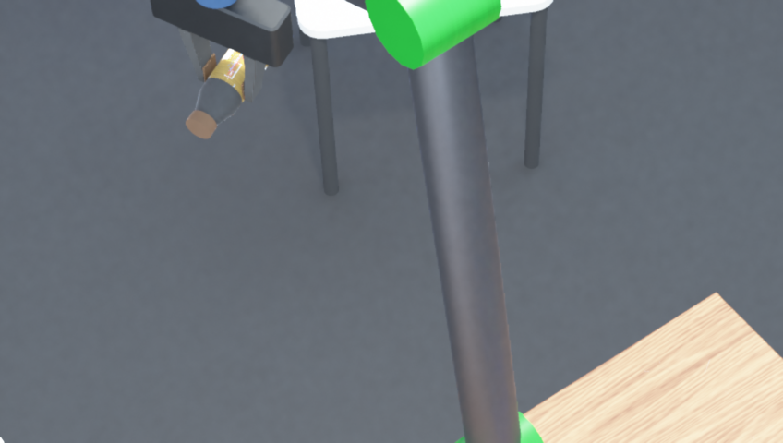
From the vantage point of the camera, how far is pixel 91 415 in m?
3.23

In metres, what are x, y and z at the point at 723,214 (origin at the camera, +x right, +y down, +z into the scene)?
(0.610, -0.013, 3.450)

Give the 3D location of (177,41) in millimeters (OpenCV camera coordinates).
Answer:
(-427, -360, 3749)

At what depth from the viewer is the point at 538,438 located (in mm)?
1906

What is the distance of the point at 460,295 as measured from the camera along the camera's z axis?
1.71m

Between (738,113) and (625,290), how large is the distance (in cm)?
47.5

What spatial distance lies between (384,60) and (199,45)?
1777 millimetres

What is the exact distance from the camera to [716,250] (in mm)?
3401

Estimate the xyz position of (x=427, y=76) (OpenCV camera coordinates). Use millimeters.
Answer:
(29, -117, 1516)

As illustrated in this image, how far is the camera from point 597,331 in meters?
3.30

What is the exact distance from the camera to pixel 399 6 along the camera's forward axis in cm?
145.2

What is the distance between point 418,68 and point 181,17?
17.50 inches

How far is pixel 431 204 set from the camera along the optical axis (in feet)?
5.37

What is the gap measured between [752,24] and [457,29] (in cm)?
236.8

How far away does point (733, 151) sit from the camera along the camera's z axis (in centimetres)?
353.8

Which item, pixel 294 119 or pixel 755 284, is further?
pixel 294 119

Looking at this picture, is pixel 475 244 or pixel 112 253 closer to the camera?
pixel 475 244

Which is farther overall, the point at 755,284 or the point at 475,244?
the point at 755,284

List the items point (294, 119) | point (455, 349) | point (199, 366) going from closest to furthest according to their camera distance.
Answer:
1. point (455, 349)
2. point (199, 366)
3. point (294, 119)

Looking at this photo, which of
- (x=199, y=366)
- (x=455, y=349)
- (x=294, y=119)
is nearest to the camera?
(x=455, y=349)

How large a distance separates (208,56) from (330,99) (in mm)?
1332

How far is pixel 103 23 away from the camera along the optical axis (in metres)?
3.78

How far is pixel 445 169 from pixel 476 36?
85.51 inches
